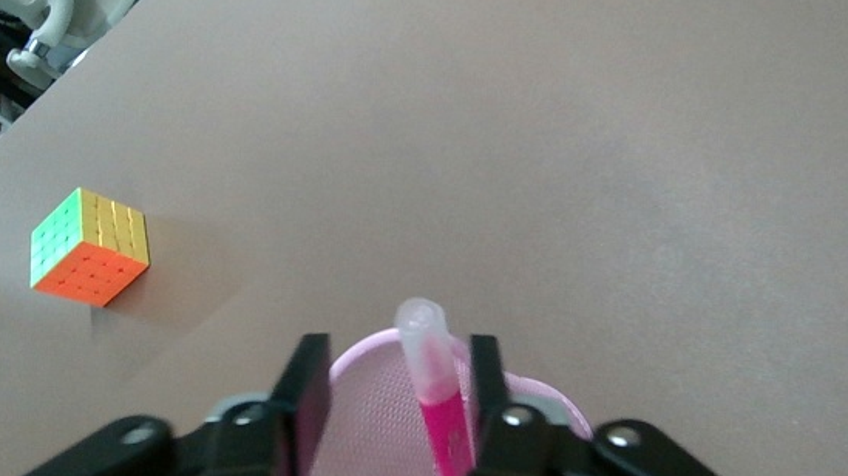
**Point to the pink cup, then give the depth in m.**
(359, 445), 0.235 m

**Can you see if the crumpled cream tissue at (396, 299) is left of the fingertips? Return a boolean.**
I can't answer that: there isn't a crumpled cream tissue in the photo.

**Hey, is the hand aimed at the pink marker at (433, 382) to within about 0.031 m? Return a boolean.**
True

